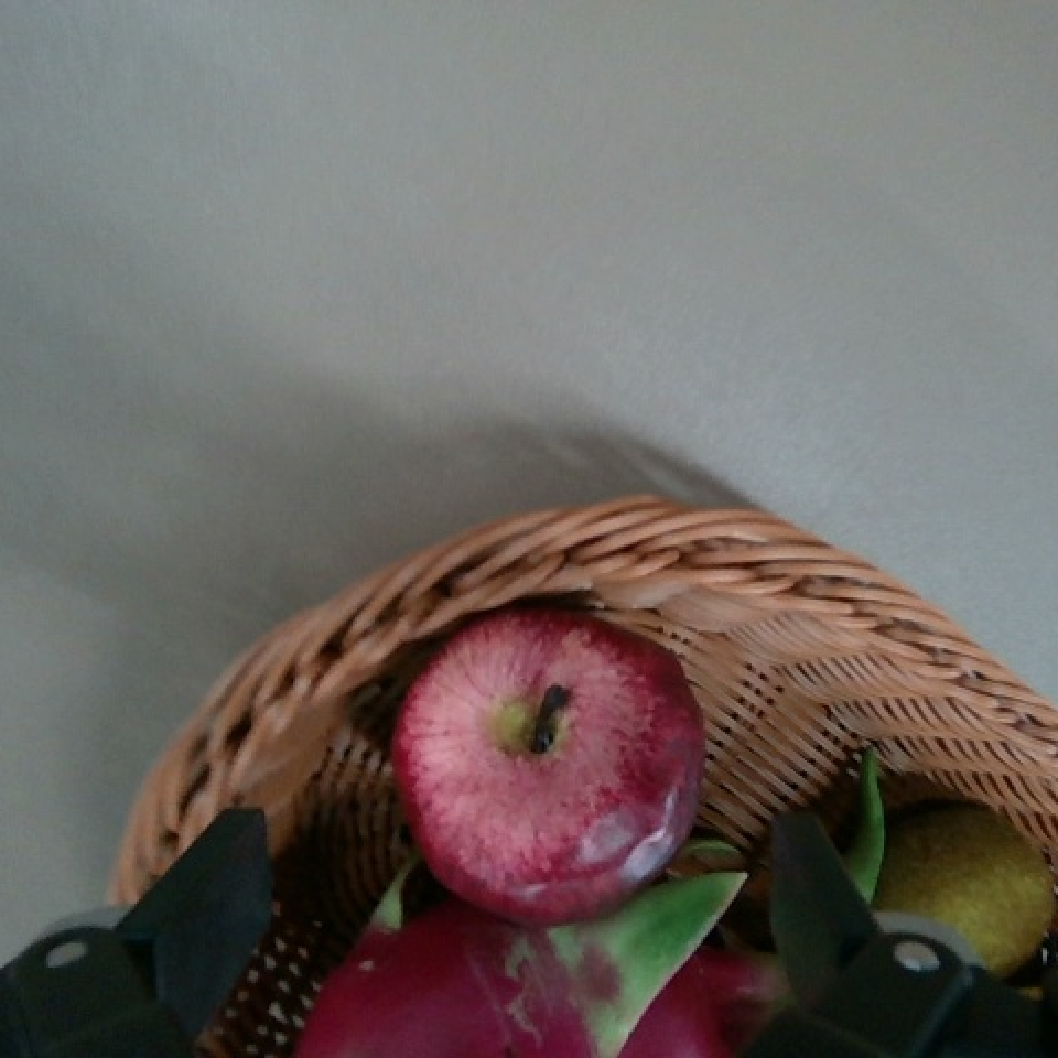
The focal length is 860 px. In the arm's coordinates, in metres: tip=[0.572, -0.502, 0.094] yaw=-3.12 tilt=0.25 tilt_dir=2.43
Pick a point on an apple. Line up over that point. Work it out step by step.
Apple: at (549, 728)
Where the gripper would land: (508, 810)
Gap right in the picture ≈ 0.010 m
Gap up in the picture ≈ 0.016 m
Picture right, in the arm's axes = (cos(yaw), sin(yaw)) = (cos(-3.12), sin(-3.12)) = (-1.000, -0.022)
Picture up, in the arm's axes = (-sin(yaw), cos(yaw)) = (0.022, -1.000)
Move = gap right × picture right + gap up × picture up = 0.010 × (-1.000, -0.022) + 0.016 × (0.022, -1.000) = (-0.010, -0.016) m
Goal = tip + move = (0.572, -0.502) + (-0.010, -0.016) = (0.562, -0.518) m
Length of the move = √((-0.010)² + (-0.016)²) = 0.019 m
Already lined up (within 0.02 m)? 0.019 < 0.02, so yes
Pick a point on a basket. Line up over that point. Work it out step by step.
Basket: at (814, 660)
Where the gripper would land: (508, 810)
Gap right in the picture ≈ 0.099 m
Gap up in the picture ≈ 0.000 m
Picture right, in the arm's axes = (cos(yaw), sin(yaw)) = (cos(-3.12), sin(-3.12)) = (-1.000, -0.022)
Picture up, in the arm's axes = (-sin(yaw), cos(yaw)) = (0.022, -1.000)
Move = gap right × picture right + gap up × picture up = 0.099 × (-1.000, -0.022) + 0.000 × (0.022, -1.000) = (-0.099, -0.002) m
Goal = tip + move = (0.572, -0.502) + (-0.099, -0.002) = (0.473, -0.504) m
Length of the move = √((-0.099)² + (-0.002)²) = 0.099 m
Already lined up (within 0.02 m)? 0.099 ≥ 0.02, so no
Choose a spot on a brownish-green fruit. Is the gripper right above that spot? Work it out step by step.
Brownish-green fruit: at (959, 869)
Where the gripper would land: (508, 810)
Gap right in the picture ≈ 0.145 m
Gap up in the picture ≈ -0.068 m
Picture right, in the arm's axes = (cos(yaw), sin(yaw)) = (cos(-3.12), sin(-3.12)) = (-1.000, -0.022)
Picture up, in the arm's axes = (-sin(yaw), cos(yaw)) = (0.022, -1.000)
Move = gap right × picture right + gap up × picture up = 0.145 × (-1.000, -0.022) + (-0.068) × (0.022, -1.000) = (-0.146, 0.065) m
Goal = tip + move = (0.572, -0.502) + (-0.146, 0.065) = (0.426, -0.437) m
Length of the move = √((-0.146)² + 0.065²) = 0.160 m
Lined up (within 0.02 m)? 0.160 ≥ 0.02, so no
